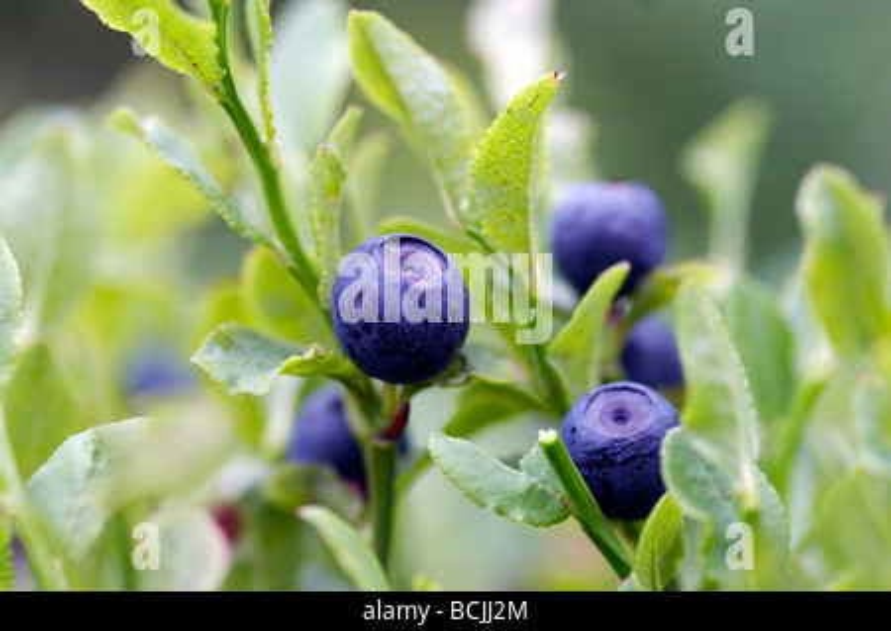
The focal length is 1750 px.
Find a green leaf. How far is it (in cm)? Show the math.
Position in the image: (717, 392)
Edge pixels: (688, 285), (747, 507)
Size in the image = √((747 − 688)² + (507 − 285)²) = 230 px
Actual size ≈ 1.3 cm
Distance from the camera = focal length × actual size / size in the image = 1750 × 1.3 / 230 = 9.9 cm
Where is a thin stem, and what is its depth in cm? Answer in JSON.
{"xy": [585, 505], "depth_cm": 10.0}
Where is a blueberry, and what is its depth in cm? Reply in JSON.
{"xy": [400, 309], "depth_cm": 10.2}
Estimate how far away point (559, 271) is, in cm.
12.8
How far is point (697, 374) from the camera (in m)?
0.099
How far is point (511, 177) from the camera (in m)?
0.105
